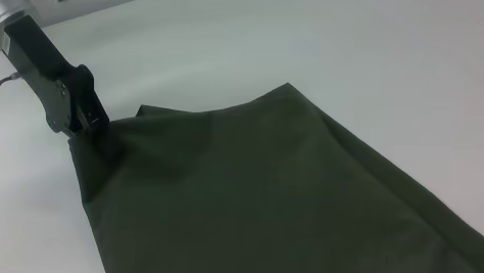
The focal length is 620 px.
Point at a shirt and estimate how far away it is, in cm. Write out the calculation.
Location: (271, 212)
Edge pixels: (83, 204), (444, 204)
Apparent size = 444 - 83 = 361 px
True size: about 28.1 cm
Distance = focal length * true size / apparent size = 620 * 28.1 / 361 = 48.3 cm
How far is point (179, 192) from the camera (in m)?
0.509
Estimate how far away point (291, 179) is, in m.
0.497
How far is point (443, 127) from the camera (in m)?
0.519
